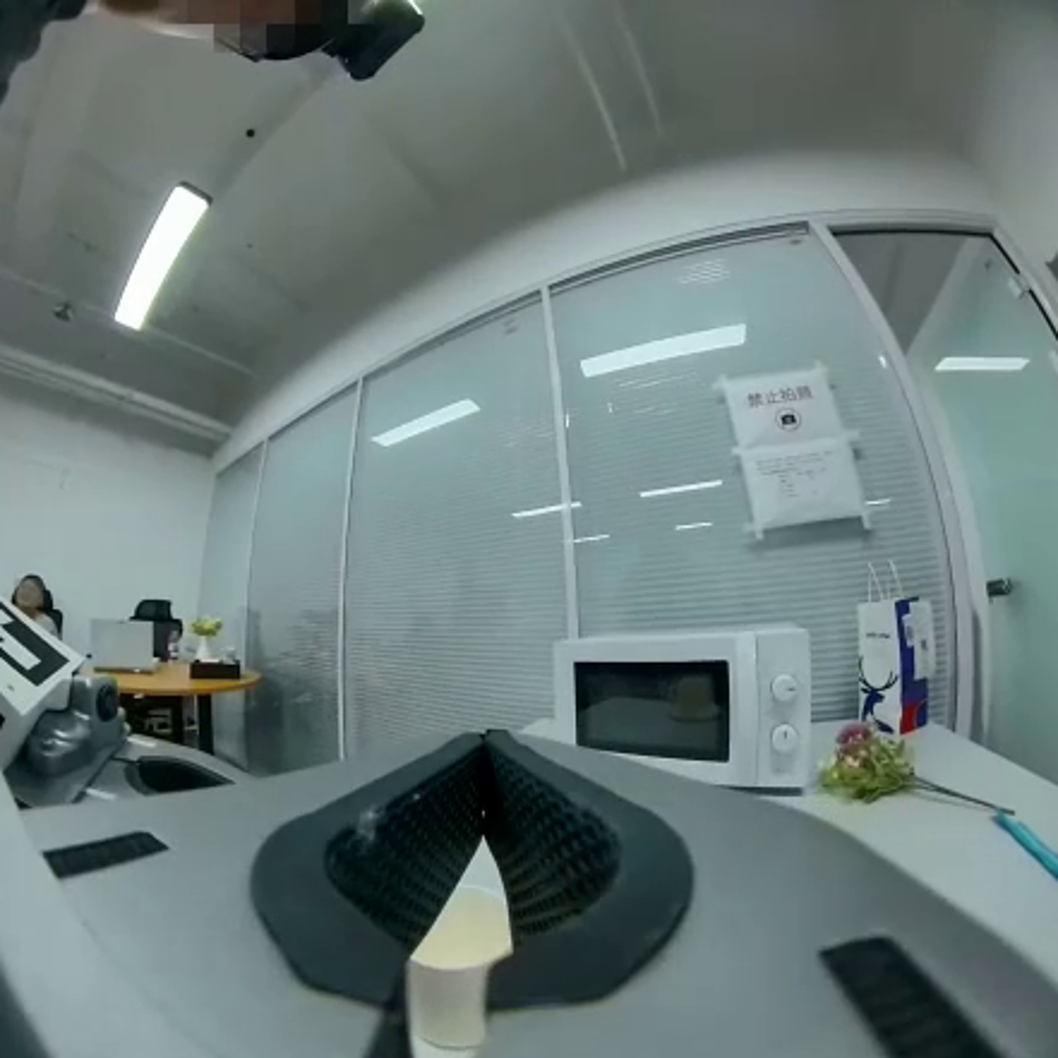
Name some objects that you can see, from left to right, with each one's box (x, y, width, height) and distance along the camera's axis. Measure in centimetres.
1. wooden desk: [101, 662, 161, 91], 136.2 cm
2. black office chair: [132, 600, 53, 60], 211.6 cm
3. white microwave oven: [554, 626, 257, 166], 46.5 cm
4. white paper sign: [720, 365, 127, 86], 81.4 cm

